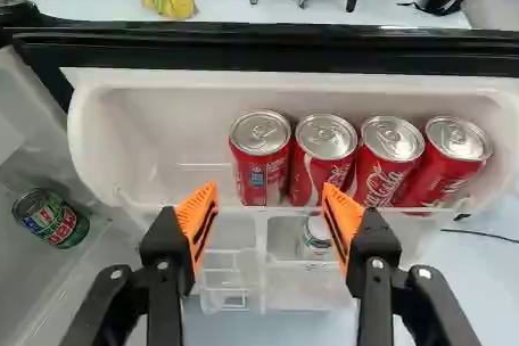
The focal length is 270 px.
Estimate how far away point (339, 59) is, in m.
0.218
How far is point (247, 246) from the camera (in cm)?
38.8
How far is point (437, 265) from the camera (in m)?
0.876
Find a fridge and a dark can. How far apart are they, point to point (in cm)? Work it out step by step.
Fridge: pixel (110, 115), depth: about 24.5 cm
Dark can: pixel (42, 209), depth: about 41.4 cm
Gap in the image plane: about 24.2 cm
Depth gap = 41.4 - 24.5 = 16.9 cm
Total distance = sqrt(gap in the image plane^2 + depth gap^2) = sqrt(24.2^2 + 16.9^2) = 29.5 cm
